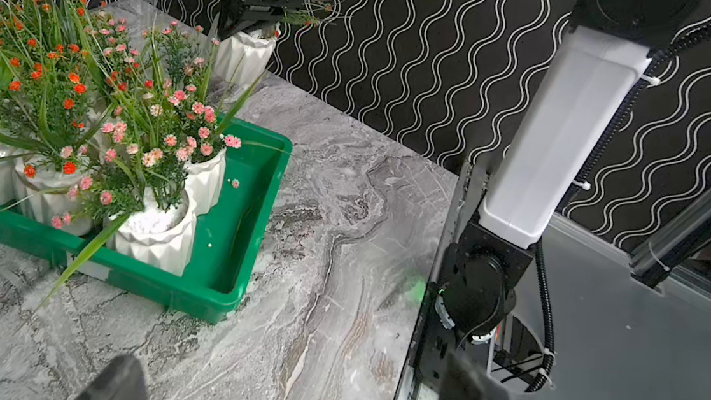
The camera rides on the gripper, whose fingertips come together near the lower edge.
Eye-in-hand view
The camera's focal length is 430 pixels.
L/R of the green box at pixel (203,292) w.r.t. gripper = Left.
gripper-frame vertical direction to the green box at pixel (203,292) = Down.
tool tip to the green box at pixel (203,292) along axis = 226 mm.
